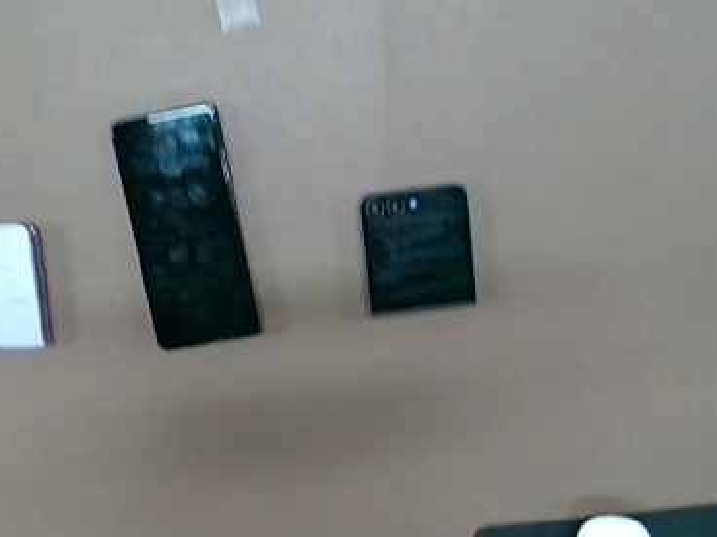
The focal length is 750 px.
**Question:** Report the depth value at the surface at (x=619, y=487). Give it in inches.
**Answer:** About 21.8 in.

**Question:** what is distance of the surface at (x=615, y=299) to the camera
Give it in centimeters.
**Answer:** About 53.0 cm.

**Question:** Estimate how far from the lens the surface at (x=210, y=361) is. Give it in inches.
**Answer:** About 20.4 in.

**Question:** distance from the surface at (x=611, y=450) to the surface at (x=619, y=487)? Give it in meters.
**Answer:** About 0.030 m.

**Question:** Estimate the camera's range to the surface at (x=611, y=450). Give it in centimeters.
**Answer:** About 54.9 cm.

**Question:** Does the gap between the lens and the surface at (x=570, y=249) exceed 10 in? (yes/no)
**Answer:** Yes.

